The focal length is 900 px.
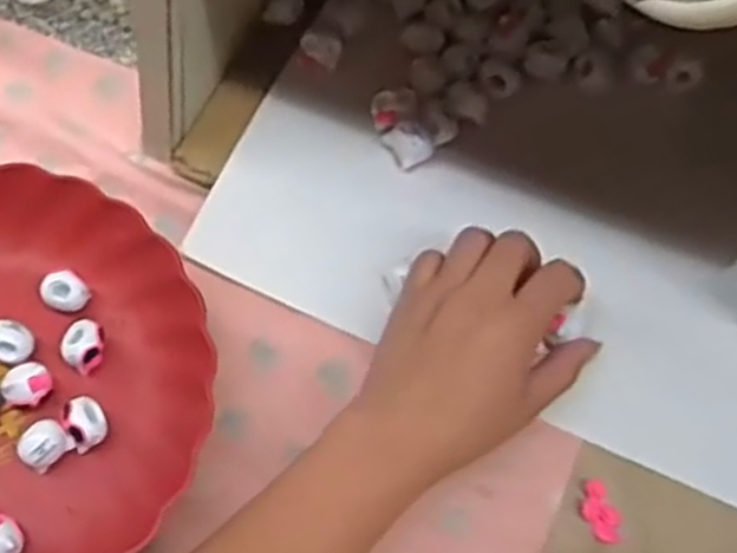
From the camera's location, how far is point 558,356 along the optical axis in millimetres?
497

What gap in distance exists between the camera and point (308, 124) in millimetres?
550

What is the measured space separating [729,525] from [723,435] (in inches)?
2.27

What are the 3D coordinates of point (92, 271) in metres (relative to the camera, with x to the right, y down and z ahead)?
(-0.150, -0.004, 0.474)

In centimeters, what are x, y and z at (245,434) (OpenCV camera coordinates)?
(-6.6, 8.4, 47.3)

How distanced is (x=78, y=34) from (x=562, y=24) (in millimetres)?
298

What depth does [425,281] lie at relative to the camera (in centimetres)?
48.0

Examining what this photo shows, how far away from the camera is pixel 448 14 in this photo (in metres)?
0.584

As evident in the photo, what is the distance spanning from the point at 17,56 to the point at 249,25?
14.9cm

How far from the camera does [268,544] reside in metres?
0.405

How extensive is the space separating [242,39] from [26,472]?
0.988 feet

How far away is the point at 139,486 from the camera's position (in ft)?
1.429

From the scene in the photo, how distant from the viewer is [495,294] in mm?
465

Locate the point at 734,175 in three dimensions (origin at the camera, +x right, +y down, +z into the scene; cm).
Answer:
(20.7, -5.7, 61.2)

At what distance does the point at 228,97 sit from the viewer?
551mm

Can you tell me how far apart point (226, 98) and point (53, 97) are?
108mm

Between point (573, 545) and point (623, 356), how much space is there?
0.383ft

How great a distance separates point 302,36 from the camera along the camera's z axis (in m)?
0.572
